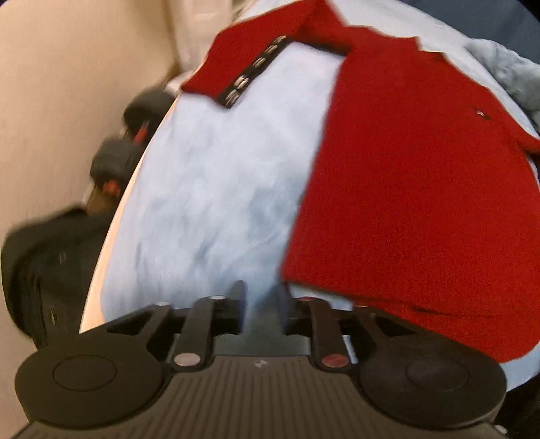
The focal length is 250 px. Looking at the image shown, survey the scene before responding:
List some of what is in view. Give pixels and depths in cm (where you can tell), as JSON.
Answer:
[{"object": "dark bag", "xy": [51, 263], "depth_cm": 26.2}, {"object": "small red knit garment", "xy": [415, 189]}, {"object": "pale blue fuzzy blanket", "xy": [215, 189], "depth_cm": 20.8}, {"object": "cream wall", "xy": [67, 67]}]

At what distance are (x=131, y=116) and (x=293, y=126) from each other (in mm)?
644

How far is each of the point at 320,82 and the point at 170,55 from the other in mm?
901

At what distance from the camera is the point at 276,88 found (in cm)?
27.6

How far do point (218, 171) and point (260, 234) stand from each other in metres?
0.07

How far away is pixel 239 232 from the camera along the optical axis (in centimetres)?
19.1

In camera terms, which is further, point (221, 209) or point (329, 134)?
point (329, 134)

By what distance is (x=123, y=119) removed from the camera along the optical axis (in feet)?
2.18

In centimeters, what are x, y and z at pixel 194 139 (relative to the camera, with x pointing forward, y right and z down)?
(23.5, -6.9, -8.7)

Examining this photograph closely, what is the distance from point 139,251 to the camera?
183 mm

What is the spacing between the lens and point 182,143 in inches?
9.19

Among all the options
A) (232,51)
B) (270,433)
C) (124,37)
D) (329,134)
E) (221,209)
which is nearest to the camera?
(270,433)

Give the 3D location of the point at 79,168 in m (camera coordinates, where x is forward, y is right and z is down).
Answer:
(0.567, -0.523, -0.168)

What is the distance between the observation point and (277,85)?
0.28 meters

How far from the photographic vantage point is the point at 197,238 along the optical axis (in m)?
0.19

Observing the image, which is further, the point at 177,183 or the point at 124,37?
the point at 124,37

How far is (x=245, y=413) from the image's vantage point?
0.04 m

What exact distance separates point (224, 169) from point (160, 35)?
0.92 m
